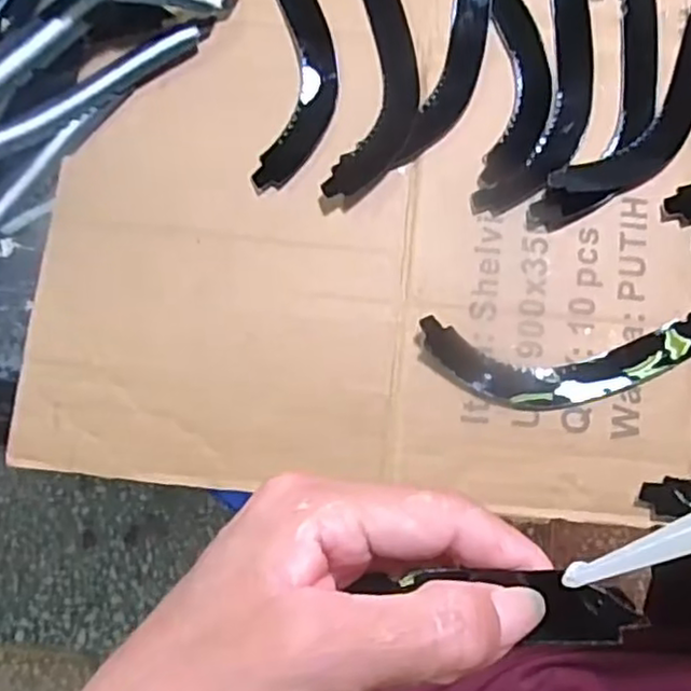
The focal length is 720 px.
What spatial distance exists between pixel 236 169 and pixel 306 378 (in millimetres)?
109

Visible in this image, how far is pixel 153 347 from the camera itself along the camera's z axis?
1.137ft

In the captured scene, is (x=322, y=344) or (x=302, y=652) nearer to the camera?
(x=302, y=652)

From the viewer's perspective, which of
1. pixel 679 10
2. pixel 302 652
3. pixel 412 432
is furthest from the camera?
pixel 679 10

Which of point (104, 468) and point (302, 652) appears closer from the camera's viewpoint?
point (302, 652)

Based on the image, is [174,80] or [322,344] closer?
[322,344]

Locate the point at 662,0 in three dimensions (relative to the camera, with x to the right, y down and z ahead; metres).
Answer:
(0.165, -0.178, 0.373)

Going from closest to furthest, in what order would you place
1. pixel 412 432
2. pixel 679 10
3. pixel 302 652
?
pixel 302 652 → pixel 412 432 → pixel 679 10

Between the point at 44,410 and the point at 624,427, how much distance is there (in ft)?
0.86

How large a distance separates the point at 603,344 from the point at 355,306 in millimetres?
117

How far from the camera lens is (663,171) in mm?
347

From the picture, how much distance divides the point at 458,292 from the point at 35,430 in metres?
0.20

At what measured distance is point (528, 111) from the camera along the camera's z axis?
1.175 ft

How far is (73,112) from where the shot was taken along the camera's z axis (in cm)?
37.5

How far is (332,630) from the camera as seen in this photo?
0.15 metres

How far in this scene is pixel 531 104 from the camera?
359 millimetres

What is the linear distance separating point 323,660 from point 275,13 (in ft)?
1.09

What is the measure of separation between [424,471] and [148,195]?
18.6 centimetres

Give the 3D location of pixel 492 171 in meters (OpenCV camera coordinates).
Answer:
(0.072, -0.084, 0.351)

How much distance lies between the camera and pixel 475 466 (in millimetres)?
319

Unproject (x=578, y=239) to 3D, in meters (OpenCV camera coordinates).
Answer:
(0.112, -0.050, 0.341)

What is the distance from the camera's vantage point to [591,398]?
1.051 feet

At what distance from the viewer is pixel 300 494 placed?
177 mm
